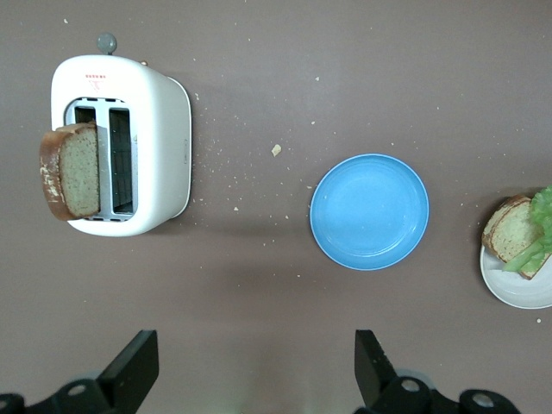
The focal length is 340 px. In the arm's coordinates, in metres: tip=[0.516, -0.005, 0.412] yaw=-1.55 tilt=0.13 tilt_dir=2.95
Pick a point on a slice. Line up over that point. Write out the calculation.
Slice: at (70, 174)
Where the gripper would land: (279, 194)
Offset right in the picture ≈ -0.218 m
Offset up in the picture ≈ 0.062 m
Picture right, in the arm's axes = (cos(yaw), sin(yaw)) = (cos(-1.55), sin(-1.55)) = (0.021, -1.000)
Picture up, in the arm's axes = (-sin(yaw), cos(yaw)) = (1.000, 0.021)
Move = offset right × picture right + offset up × picture up = -0.218 × (0.021, -1.000) + 0.062 × (1.000, 0.021) = (0.057, 0.219) m
Target = tip + move = (0.516, -0.005) + (0.057, 0.219) = (0.573, 0.214) m
Length of the move = √(0.057² + 0.219²) = 0.226 m
Lined up to begin with (within 0.02 m)? 0.226 ≥ 0.02, so no
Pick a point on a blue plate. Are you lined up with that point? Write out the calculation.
Blue plate: at (371, 203)
Where the gripper would land: (279, 194)
Offset right in the picture ≈ 0.157 m
Offset up in the picture ≈ -0.017 m
Picture right, in the arm's axes = (cos(yaw), sin(yaw)) = (cos(-1.55), sin(-1.55)) = (0.021, -1.000)
Picture up, in the arm's axes = (-sin(yaw), cos(yaw)) = (1.000, 0.021)
Move = offset right × picture right + offset up × picture up = 0.157 × (0.021, -1.000) + (-0.017) × (1.000, 0.021) = (-0.014, -0.157) m
Target = tip + move = (0.516, -0.005) + (-0.014, -0.157) = (0.502, -0.162) m
Length of the move = √((-0.014)² + (-0.157)²) = 0.158 m
Lined up (within 0.02 m)? 0.158 ≥ 0.02, so no
